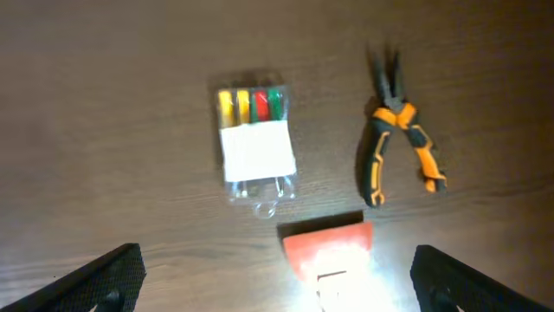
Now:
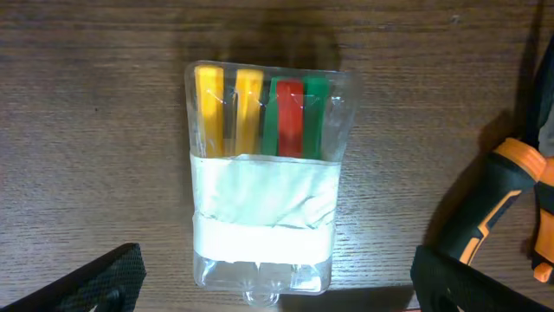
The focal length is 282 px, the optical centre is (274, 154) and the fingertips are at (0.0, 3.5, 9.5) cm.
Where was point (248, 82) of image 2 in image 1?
[242, 94]
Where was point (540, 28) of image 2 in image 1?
[370, 55]
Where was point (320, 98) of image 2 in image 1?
[274, 96]
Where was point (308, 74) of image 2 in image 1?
[268, 88]
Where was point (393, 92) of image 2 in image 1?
[312, 94]
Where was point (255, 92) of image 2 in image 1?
[246, 98]
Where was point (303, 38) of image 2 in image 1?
[264, 76]
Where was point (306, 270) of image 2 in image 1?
[283, 181]
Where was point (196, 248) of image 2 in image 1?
[226, 178]
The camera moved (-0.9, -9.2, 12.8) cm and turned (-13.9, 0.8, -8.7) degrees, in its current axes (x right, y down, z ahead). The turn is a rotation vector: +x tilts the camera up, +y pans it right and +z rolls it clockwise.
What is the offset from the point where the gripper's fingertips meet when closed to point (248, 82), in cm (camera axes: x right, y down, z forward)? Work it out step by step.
Match in image 1: (242, 94)
Lens distortion: small
Corrected for the turn = (242, 94) rotated by (13.9, -0.8, 8.7) degrees = (251, 12)
Parallax in y = 12 - 82 = -70 px
Pixels from centre = 12 - 154 = -142 px
Depth = (focal length * move down - pixels from centre * move ahead) / parallax = (282 * (-9.2) - (-142) * 12.8) / (-70) = (-2594.4 - (-1817.6)) / (-70) = -776.8 / (-70) = 11.1 cm
Right of the camera = (x - centre x) * depth / focal length = (248 - 274) * 11.1 / 282 = -1.0 cm
Down from the camera = (y - centre y) * depth / focal length = (82 - 154) * 11.1 / 282 = -2.8 cm
Offset = (right, down, depth) - fingertips = (-1.0, -2.8, 11.1) - (0.0, 3.5, 9.5) = (-1.0, -6.3, 1.6) cm
If I closed now, would that point be between the fingertips? no
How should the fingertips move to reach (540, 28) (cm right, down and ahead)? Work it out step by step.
Match in image 1: (370, 55)
Lens distortion: small
Corrected for the turn = (370, 55) rotated by (13.9, -0.8, 8.7) degrees = (398, -11)
Parallax in x = 398 - 540 = -142 px
Pixels from centre = 398 - 274 = 124 px
Depth = (focal length * move right - pixels from centre * move ahead) / parallax = (282 * (-0.9) - 124 * 12.8) / (-142) = (-253.8 - 1587.2) / (-142) = -1841 / (-142) = 13.0 cm
Right of the camera ~ 12.4 cm
Down from the camera ~ -5.9 cm
Offset = (right, down, depth) - fingertips = (12.4, -5.9, 13.0) - (0.0, 3.5, 9.5) = (12.4, -9.4, 3.5) cm
If I closed now, would that point be between the fingertips? no
